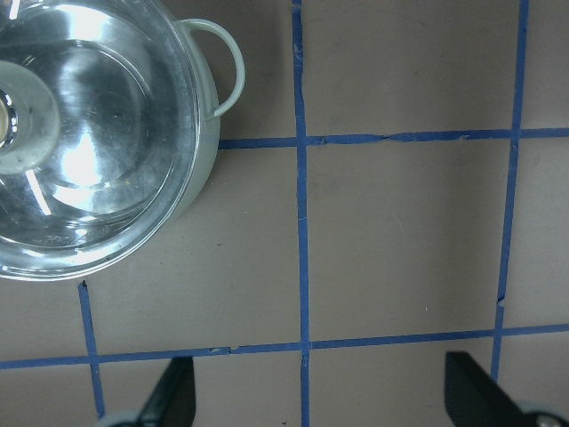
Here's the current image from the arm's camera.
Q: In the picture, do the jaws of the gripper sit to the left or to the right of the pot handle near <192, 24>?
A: right
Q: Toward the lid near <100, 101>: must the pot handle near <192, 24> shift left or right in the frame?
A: left
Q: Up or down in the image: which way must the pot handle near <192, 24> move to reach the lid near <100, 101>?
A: down
